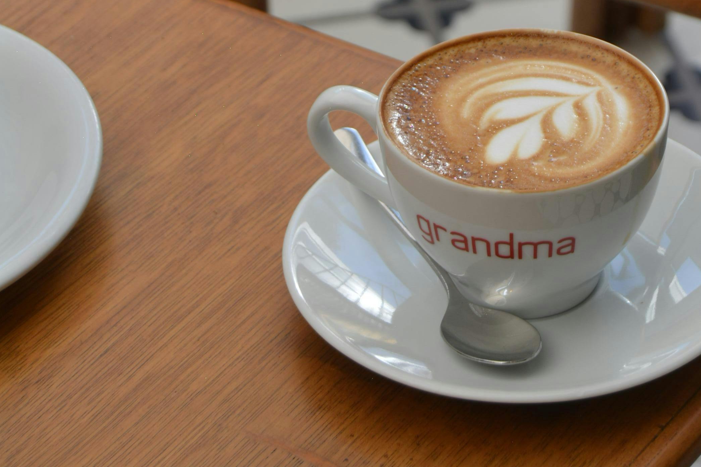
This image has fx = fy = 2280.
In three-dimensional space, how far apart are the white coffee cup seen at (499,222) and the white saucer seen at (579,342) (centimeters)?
5.2 centimeters
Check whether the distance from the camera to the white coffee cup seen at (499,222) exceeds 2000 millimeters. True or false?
false
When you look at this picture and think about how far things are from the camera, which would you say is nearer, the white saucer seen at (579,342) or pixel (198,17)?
the white saucer seen at (579,342)
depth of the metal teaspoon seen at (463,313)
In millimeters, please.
744 millimeters
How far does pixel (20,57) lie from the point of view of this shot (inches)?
33.0 inches
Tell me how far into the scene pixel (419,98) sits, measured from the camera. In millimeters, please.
760 millimeters
